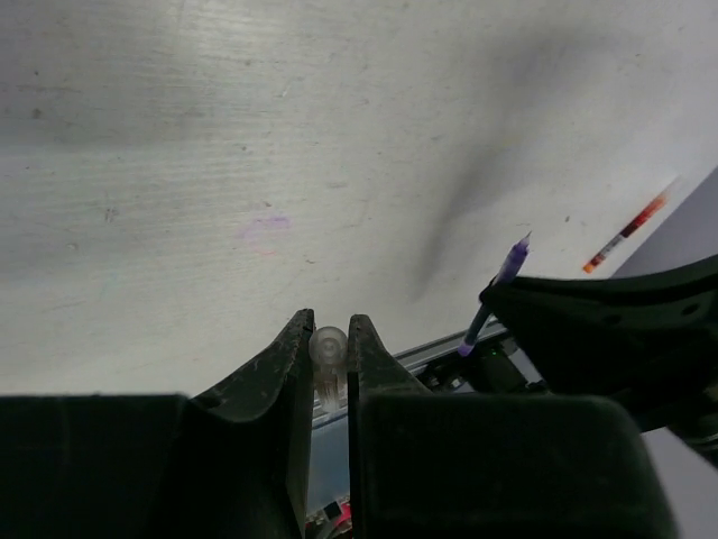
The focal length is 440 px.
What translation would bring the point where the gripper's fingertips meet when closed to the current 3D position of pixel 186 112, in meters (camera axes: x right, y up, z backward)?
(-0.053, 0.074, -0.006)

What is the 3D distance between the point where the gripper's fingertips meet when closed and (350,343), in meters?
0.033

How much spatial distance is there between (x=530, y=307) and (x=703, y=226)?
500 mm

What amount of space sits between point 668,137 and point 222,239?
399 mm

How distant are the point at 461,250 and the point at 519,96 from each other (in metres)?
0.128

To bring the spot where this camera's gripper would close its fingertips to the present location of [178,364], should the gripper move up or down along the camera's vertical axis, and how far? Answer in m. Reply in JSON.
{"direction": "down", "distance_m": 0.038}

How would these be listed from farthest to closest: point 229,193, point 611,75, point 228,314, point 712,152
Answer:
point 712,152 → point 611,75 → point 228,314 → point 229,193

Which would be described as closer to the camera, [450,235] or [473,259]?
[450,235]

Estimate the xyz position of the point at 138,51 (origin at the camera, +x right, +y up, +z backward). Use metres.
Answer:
(-0.065, 0.068, -0.134)

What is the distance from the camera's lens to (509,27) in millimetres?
202

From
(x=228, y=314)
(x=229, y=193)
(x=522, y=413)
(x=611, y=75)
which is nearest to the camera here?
(x=522, y=413)

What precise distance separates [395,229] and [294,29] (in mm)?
143

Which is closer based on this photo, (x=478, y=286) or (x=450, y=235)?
(x=450, y=235)

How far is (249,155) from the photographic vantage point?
18.1 centimetres

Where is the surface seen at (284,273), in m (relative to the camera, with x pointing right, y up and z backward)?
(-0.038, 0.000, -0.251)

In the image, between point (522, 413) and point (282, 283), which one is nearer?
point (522, 413)

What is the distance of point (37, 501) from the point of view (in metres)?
0.030

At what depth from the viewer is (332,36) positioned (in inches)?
6.37

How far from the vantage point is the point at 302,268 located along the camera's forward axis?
25.6 centimetres

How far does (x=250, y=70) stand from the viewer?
0.511ft

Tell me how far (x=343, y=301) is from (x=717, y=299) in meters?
0.203

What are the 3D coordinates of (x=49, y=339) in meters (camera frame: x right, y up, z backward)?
(-0.137, -0.030, -0.199)

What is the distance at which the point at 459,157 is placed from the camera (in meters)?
0.255

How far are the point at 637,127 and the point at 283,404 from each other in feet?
1.248

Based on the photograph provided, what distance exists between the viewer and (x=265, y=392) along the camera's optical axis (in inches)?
3.23

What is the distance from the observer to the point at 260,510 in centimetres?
6.8

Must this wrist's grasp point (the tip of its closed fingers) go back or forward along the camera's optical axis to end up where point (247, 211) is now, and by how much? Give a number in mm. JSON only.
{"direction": "forward", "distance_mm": 54}
